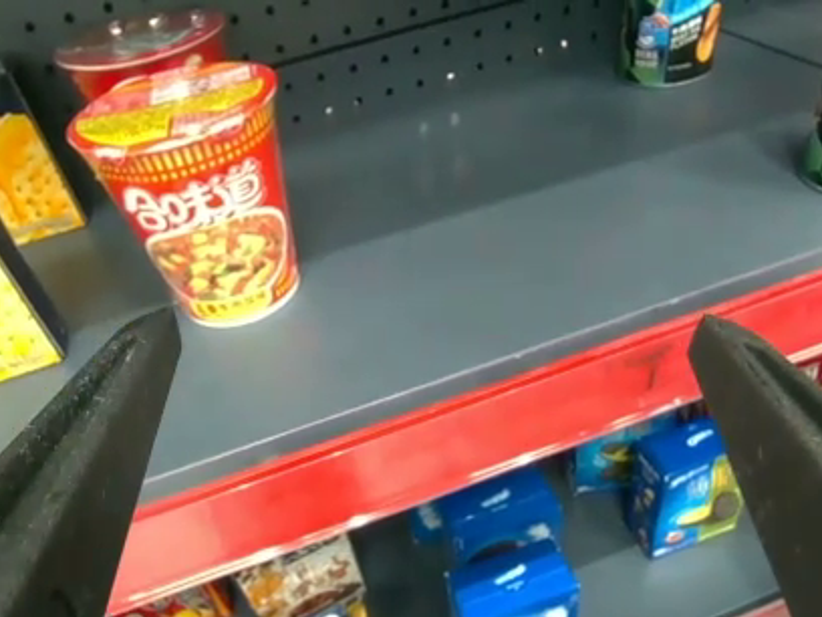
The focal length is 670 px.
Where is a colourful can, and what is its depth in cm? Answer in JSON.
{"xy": [174, 140], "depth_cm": 26.1}
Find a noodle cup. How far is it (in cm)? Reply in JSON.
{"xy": [138, 47], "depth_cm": 36.5}
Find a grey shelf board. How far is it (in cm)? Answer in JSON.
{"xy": [536, 214], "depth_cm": 37.8}
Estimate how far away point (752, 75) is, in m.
0.477
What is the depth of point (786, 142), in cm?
40.3
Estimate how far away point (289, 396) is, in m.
0.295
